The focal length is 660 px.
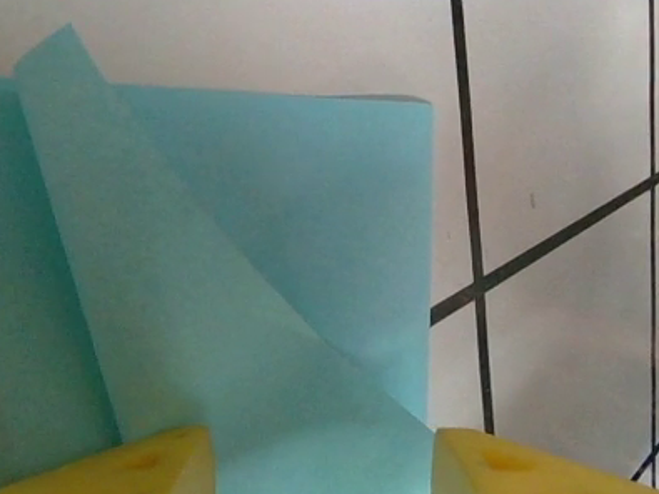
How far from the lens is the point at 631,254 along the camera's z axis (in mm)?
206

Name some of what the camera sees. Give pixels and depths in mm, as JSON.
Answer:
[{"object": "paper", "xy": [246, 249], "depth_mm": 99}]

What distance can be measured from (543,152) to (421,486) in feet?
0.27

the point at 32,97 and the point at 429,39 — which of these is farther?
the point at 429,39

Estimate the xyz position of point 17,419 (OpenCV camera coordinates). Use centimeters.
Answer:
(-3.7, 2.1, 7.8)

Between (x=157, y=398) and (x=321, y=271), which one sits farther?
(x=321, y=271)

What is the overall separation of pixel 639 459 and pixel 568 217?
110mm

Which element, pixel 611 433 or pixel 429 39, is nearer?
pixel 429 39

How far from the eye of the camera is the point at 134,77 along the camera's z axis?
0.08 m

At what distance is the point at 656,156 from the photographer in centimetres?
21.1

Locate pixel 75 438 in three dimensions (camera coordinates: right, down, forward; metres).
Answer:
(-0.032, 0.024, 0.084)

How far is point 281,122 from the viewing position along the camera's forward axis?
3.98 inches

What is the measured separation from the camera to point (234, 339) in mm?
94

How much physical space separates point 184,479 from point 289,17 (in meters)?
0.07

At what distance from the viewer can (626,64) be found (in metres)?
0.19

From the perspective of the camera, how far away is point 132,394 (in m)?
0.09

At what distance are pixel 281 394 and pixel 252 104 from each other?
0.144ft

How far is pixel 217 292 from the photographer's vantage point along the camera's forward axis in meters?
0.09
